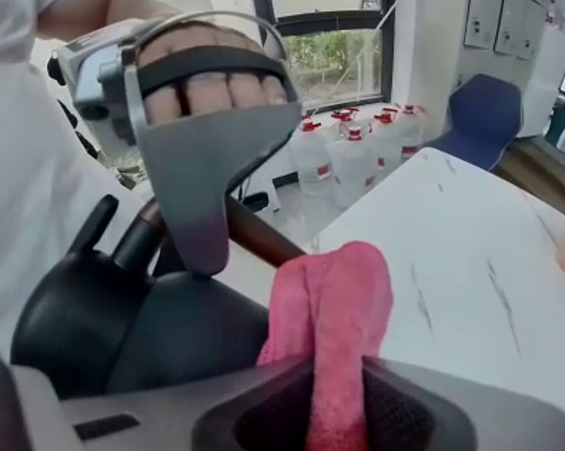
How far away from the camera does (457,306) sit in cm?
20.5

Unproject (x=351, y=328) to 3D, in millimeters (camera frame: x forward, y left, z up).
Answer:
(85, -29, -46)

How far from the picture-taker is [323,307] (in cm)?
9.6

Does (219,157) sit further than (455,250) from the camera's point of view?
No

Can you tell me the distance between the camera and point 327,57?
1.495 meters

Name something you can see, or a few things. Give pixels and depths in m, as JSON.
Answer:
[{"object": "pink cloth", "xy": [330, 356], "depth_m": 0.080}]

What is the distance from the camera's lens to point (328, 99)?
169.1 centimetres

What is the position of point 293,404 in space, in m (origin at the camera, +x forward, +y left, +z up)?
(0.071, -0.001, -0.072)

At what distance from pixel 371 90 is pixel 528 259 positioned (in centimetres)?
198.9

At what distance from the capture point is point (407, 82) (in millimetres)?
1346

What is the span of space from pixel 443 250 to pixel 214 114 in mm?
332

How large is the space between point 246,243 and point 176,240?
0.143 feet

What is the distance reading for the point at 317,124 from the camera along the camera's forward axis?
1.325m

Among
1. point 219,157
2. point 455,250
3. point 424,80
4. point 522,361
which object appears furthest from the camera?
point 424,80

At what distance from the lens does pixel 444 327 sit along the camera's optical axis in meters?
0.194

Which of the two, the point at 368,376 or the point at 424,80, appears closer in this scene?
the point at 368,376

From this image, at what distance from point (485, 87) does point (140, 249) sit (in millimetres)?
1587

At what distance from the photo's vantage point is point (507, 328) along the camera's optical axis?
0.517ft
